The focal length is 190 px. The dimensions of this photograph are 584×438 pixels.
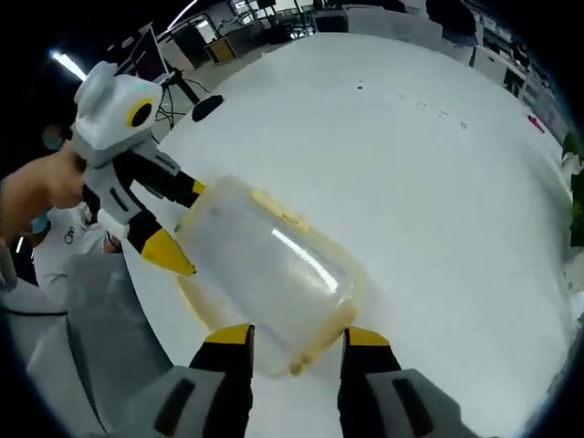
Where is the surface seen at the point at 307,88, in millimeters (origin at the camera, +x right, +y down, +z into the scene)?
(31, -308, 323)

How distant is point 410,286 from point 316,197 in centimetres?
15.0

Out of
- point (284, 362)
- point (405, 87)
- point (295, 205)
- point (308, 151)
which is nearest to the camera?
point (284, 362)

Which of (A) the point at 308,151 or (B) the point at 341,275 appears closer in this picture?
(B) the point at 341,275

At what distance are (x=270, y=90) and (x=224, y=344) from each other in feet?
1.544

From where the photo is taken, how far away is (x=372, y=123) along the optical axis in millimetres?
253

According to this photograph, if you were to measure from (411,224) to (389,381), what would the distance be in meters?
0.187

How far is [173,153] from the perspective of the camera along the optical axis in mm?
351

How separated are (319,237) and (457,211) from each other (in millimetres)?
188

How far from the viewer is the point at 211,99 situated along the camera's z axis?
1.283 ft

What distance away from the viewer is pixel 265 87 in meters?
0.363

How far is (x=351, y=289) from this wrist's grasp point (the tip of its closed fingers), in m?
0.073

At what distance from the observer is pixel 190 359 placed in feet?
0.630

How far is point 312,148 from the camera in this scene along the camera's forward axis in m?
0.257

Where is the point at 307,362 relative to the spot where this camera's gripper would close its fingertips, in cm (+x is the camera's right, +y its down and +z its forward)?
(0.4, 7.9, 3.9)

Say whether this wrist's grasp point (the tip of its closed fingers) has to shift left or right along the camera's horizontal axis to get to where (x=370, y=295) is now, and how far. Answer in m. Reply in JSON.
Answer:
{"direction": "right", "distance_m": 0.068}

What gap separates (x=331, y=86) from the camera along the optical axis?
0.313 metres

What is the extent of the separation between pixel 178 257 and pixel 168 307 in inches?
5.96

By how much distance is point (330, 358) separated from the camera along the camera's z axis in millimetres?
165

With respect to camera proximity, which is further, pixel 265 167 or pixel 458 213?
pixel 265 167

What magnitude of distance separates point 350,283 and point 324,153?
175 mm

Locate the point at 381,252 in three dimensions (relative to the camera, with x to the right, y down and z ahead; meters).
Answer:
(0.095, 0.020, 0.190)

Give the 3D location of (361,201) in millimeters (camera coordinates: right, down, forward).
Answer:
(80, -38, 214)

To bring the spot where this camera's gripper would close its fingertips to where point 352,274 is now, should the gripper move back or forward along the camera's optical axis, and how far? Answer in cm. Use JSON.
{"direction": "forward", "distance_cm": 6.2}

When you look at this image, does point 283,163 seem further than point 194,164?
No

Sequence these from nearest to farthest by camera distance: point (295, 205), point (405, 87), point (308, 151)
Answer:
point (295, 205) → point (308, 151) → point (405, 87)

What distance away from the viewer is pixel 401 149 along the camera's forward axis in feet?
0.743
